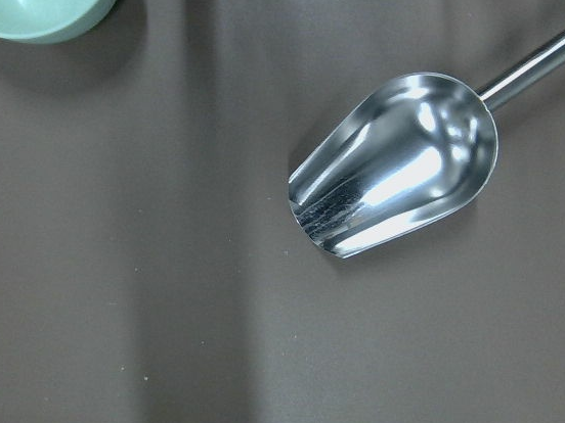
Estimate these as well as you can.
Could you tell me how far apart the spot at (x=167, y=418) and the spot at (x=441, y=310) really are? 21.8 cm
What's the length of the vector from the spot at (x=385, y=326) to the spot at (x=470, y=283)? 6.9 cm
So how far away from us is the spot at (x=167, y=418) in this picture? 35.4 cm
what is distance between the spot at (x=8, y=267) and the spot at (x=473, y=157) 34.7 cm
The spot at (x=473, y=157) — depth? 31.3 cm
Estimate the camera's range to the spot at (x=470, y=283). 34.3 cm
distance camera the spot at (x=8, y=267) 36.0 cm
